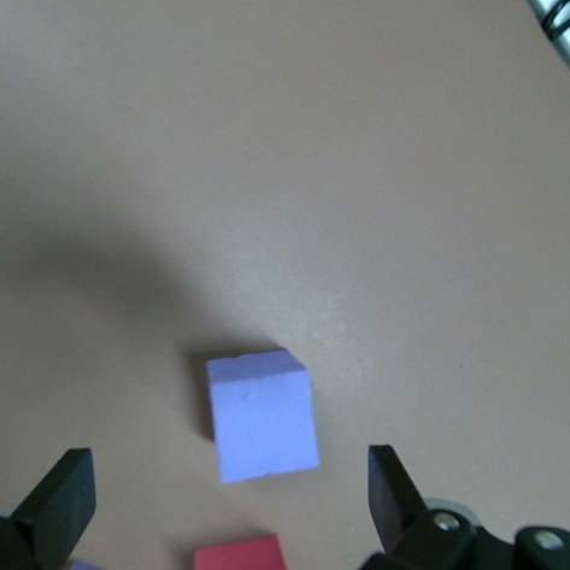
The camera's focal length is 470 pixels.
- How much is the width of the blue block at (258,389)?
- 0.058m
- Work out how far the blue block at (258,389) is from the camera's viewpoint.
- 0.270m
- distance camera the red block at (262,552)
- 0.316m
